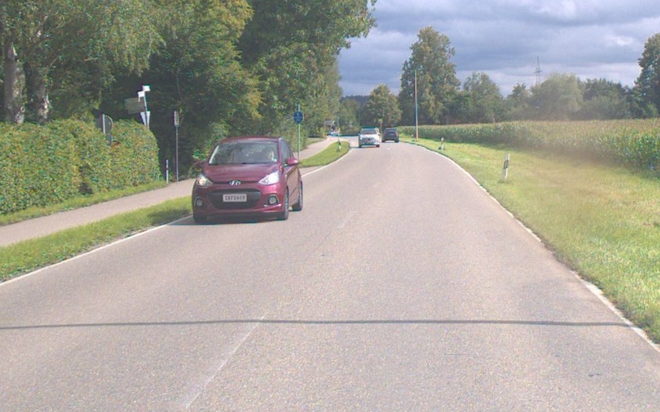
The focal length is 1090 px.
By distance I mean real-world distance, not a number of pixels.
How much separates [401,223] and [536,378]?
38.8 feet

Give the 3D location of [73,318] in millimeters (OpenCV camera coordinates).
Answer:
(-2145, 898, 9531)

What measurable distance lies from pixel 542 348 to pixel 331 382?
1.70 meters

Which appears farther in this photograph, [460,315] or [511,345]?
[460,315]

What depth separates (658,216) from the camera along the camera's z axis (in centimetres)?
2092

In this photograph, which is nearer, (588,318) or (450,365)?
(450,365)

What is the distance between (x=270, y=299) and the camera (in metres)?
10.1

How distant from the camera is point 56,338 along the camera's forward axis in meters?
8.64

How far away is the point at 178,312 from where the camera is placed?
31.7 feet

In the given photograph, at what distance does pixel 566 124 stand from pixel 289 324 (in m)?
64.6

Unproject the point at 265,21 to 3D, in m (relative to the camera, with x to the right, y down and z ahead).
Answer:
(-3.44, -9.26, 57.55)

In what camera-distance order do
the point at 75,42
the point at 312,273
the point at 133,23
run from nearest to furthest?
the point at 312,273 < the point at 133,23 < the point at 75,42

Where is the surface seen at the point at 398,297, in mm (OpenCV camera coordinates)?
(637, 808, 10156)

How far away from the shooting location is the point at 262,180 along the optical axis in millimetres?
20100

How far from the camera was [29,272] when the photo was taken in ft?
43.9

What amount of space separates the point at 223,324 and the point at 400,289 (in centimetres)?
243

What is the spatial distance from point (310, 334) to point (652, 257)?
6.20 meters

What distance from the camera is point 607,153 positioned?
164 ft

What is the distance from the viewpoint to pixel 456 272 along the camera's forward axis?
38.9 feet

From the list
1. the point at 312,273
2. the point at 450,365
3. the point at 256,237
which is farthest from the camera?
the point at 256,237

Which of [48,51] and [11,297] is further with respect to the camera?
[48,51]

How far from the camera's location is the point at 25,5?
104 feet

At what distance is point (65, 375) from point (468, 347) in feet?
8.87
